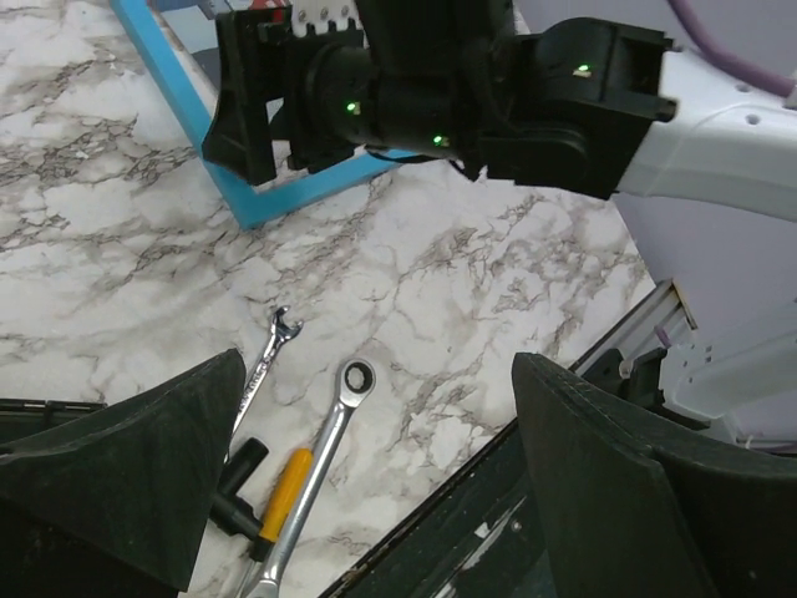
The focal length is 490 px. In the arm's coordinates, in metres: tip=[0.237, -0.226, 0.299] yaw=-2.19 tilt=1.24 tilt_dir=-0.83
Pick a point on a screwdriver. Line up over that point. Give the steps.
Screwdriver: at (292, 480)
Spot straight below the gripper: (206, 424)
Gap right in the image ~ 0.068 m
Gap up in the image ~ -0.042 m
Image right, in the arm's axes = (cos(yaw), sin(yaw)) = (cos(-2.19), sin(-2.19)) = (-0.580, -0.814)
Image up, in the arm's axes = (-sin(yaw), cos(yaw)) = (0.814, -0.580)
Move = gap right * image right + gap up * image up = 0.068 * (-0.580, -0.814) + (-0.042) * (0.814, -0.580) = (-0.074, -0.031) m
Goal = tip + move = (0.237, -0.226) + (-0.074, -0.031) = (0.163, -0.257) m
Length of the move = sqrt((-0.074)**2 + (-0.031)**2) = 0.080 m
Lined up already (within 0.02 m)? 0.080 >= 0.02, so no
